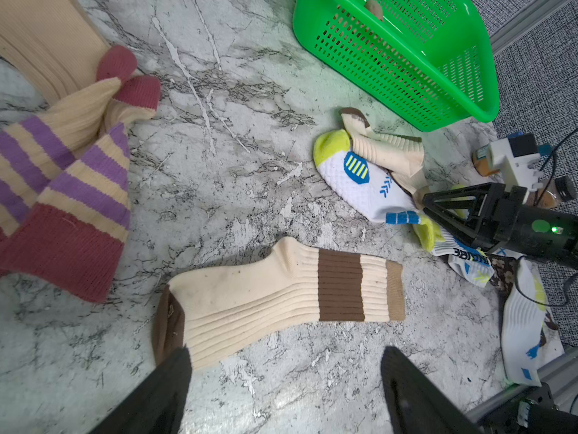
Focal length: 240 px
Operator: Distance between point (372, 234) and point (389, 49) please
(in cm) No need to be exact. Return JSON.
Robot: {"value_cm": 22}
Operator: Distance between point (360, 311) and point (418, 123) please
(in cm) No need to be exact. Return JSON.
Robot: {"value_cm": 32}
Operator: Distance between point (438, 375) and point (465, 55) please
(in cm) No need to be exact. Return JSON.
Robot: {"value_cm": 52}
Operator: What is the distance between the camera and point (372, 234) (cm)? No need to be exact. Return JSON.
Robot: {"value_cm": 33}
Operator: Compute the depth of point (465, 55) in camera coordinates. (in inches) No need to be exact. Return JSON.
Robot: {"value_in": 19}
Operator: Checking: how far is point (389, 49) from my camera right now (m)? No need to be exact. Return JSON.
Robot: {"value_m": 0.32}
